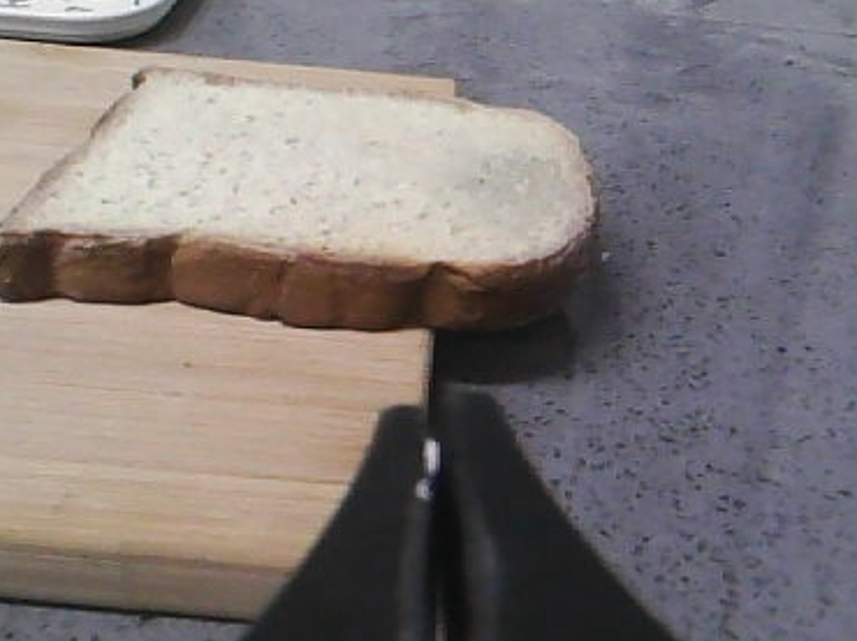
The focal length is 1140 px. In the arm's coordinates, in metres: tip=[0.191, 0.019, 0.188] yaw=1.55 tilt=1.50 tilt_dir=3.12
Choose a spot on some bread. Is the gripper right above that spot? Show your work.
Bread: pixel (237, 195)
Spot straight below the gripper: below the picture
Offset right in the picture ≈ -0.050 m
Offset up in the picture ≈ 0.161 m
Picture right, in the arm's axes = (cos(yaw), sin(yaw)) = (cos(1.55), sin(1.55)) = (0.021, 1.000)
Picture up, in the arm's axes = (-sin(yaw), cos(yaw)) = (-1.000, 0.021)
Move = offset right × picture right + offset up × picture up = -0.050 × (0.021, 1.000) + 0.161 × (-1.000, 0.021) = (-0.162, -0.047) m
Goal = tip + move = (0.191, 0.019) + (-0.162, -0.047) = (0.029, -0.028) m
Distance to move = √((-0.162)² + (-0.047)²) = 0.169 m
Lined up (within 0.02 m)? 0.169 ≥ 0.02, so no
